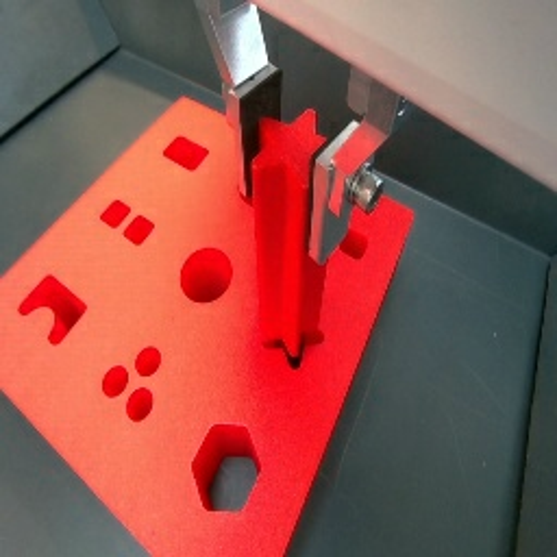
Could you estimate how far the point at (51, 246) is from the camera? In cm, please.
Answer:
24.5 centimetres
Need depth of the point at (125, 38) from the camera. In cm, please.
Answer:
45.3 centimetres
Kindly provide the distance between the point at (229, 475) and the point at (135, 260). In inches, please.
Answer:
5.0 inches
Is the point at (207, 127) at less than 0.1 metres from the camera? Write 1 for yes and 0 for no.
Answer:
0
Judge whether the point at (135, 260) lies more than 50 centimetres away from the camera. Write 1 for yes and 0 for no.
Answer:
0
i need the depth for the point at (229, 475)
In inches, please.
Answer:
8.7 inches
